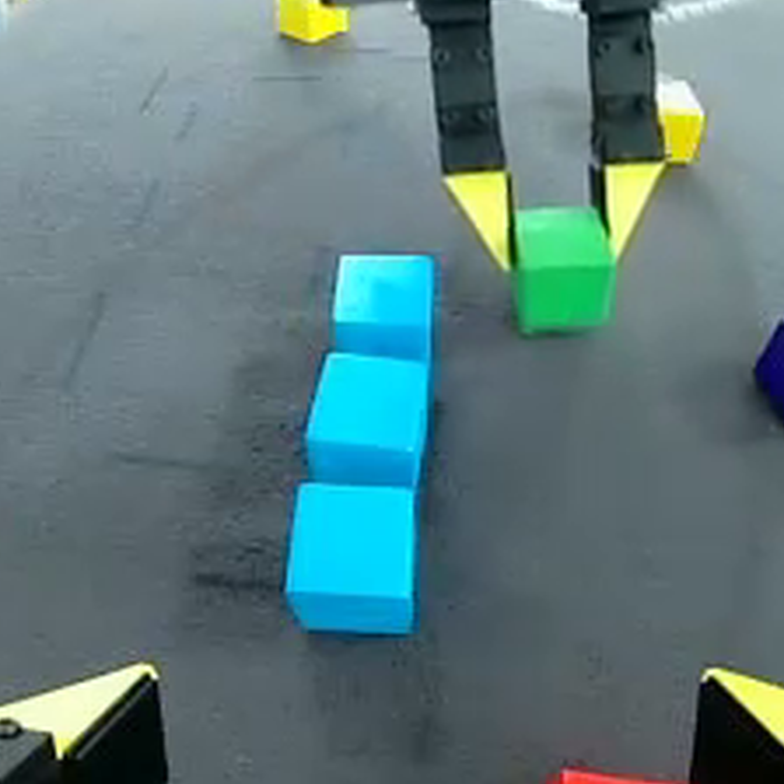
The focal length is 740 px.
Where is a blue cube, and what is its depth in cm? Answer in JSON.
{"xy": [348, 586], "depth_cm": 17.3}
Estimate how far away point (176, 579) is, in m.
0.203
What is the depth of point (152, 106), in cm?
34.8
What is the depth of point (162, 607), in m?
0.198
